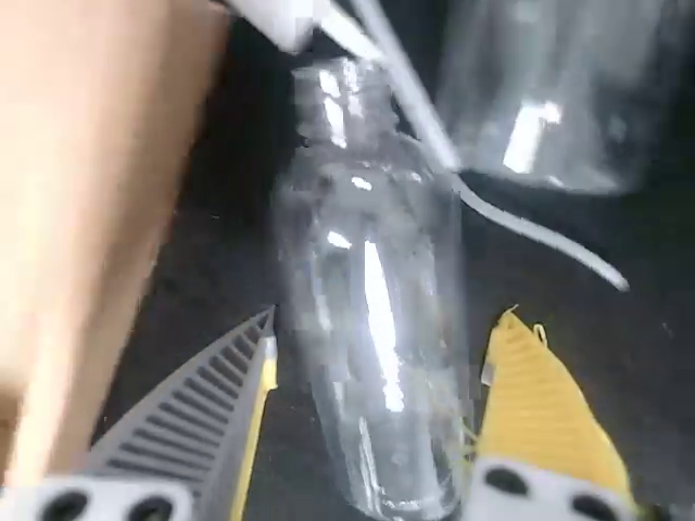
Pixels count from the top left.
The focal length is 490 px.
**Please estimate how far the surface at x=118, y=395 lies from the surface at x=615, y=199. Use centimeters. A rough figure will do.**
about 21 cm

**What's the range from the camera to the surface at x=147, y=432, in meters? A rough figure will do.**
about 0.09 m

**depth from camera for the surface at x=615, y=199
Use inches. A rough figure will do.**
about 6 in

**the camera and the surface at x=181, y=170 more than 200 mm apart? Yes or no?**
no

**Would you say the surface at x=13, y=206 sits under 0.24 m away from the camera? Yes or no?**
yes

